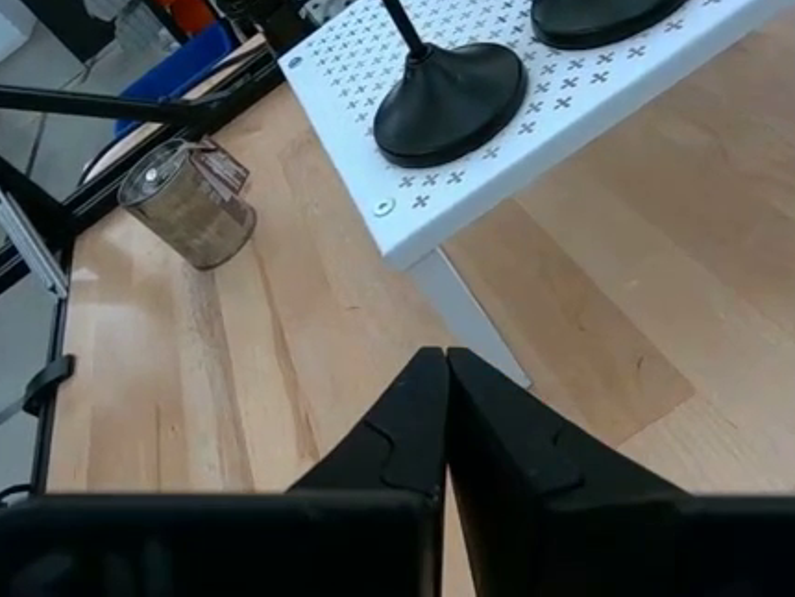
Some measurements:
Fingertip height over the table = 19 cm
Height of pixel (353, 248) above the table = 0 cm
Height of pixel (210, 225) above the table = 4 cm
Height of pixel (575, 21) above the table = 15 cm
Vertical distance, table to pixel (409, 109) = 15 cm
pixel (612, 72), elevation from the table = 14 cm
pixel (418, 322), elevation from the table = 0 cm
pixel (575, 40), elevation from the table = 14 cm
